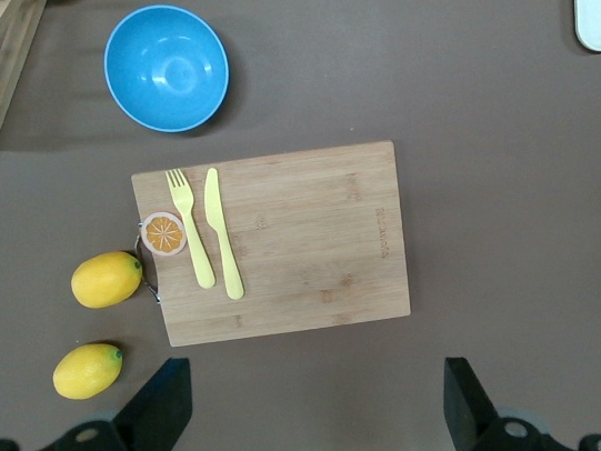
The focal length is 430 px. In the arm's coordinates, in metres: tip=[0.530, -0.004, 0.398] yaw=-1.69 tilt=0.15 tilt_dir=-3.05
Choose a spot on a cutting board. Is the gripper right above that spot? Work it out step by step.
Cutting board: pixel (313, 217)
Where the gripper would land: (327, 183)
Error right in the image ≈ -0.019 m
Error up in the image ≈ -0.044 m
Image right, in the arm's axes = (cos(yaw), sin(yaw)) = (cos(-1.69), sin(-1.69)) = (-0.119, -0.993)
Image up, in the arm's axes = (-sin(yaw), cos(yaw)) = (0.993, -0.119)
Move = error right × image right + error up × image up = -0.019 × (-0.119, -0.993) + (-0.044) × (0.993, -0.119) = (-0.041, 0.024) m
Target = tip + move = (0.530, -0.004) + (-0.041, 0.024) = (0.489, 0.020) m
Length of the move = √((-0.041)² + 0.024²) = 0.048 m
Lined up (within 0.02 m)? 0.048 ≥ 0.02, so no
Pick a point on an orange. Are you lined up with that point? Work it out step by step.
Orange: pixel (162, 233)
Where the gripper would land: (327, 183)
Error right in the image ≈ -0.212 m
Error up in the image ≈ -0.059 m
Image right, in the arm's axes = (cos(yaw), sin(yaw)) = (cos(-1.69), sin(-1.69)) = (-0.119, -0.993)
Image up, in the arm's axes = (-sin(yaw), cos(yaw)) = (0.993, -0.119)
Move = error right × image right + error up × image up = -0.212 × (-0.119, -0.993) + (-0.059) × (0.993, -0.119) = (-0.033, 0.218) m
Target = tip + move = (0.530, -0.004) + (-0.033, 0.218) = (0.497, 0.214) m
Length of the move = √((-0.033)² + 0.218²) = 0.220 m
Lined up (within 0.02 m)? 0.220 ≥ 0.02, so no
